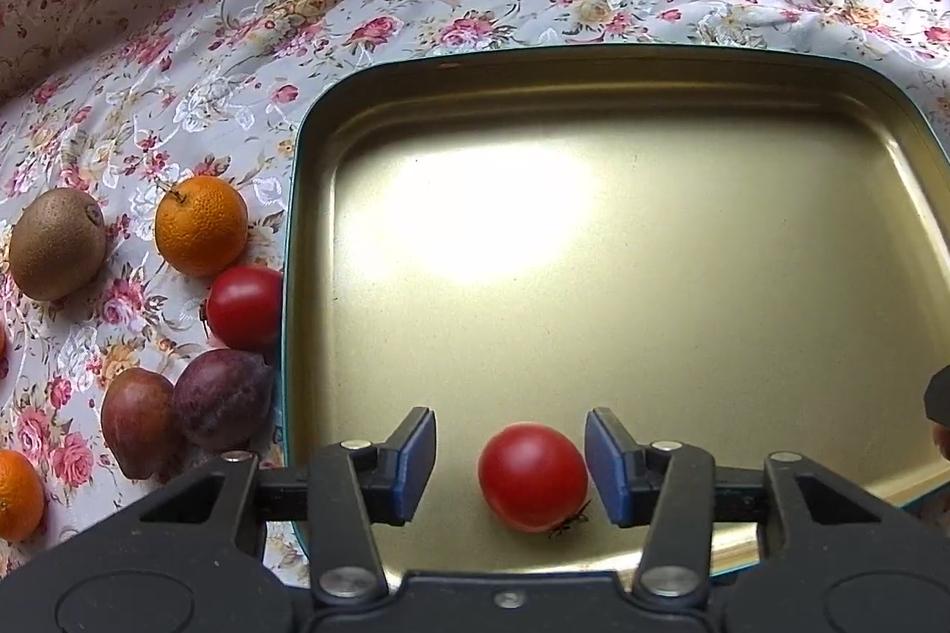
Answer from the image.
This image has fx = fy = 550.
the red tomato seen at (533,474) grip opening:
0.033 m
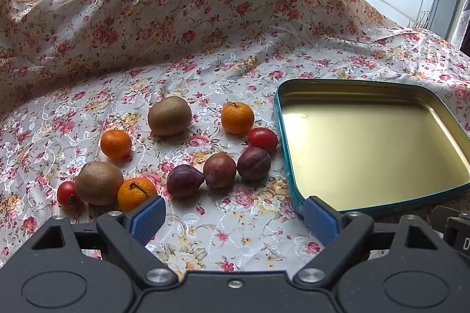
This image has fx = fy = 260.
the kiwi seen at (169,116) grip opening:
0.057 m
